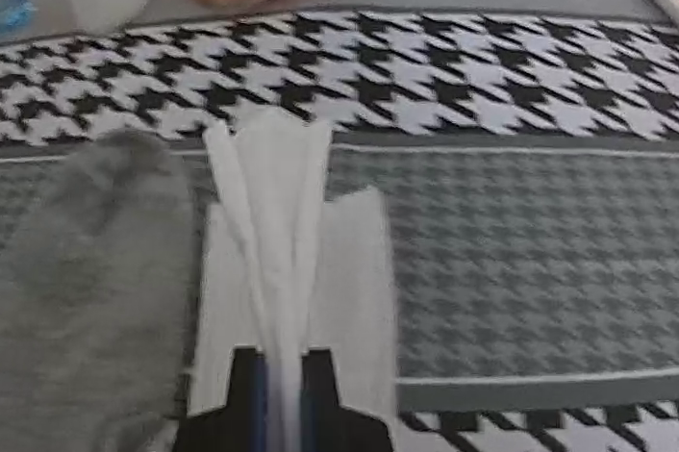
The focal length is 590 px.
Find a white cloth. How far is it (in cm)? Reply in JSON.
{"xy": [291, 298], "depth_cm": 13.7}
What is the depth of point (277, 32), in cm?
32.2
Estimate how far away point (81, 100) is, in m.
0.299
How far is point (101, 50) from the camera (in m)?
0.338
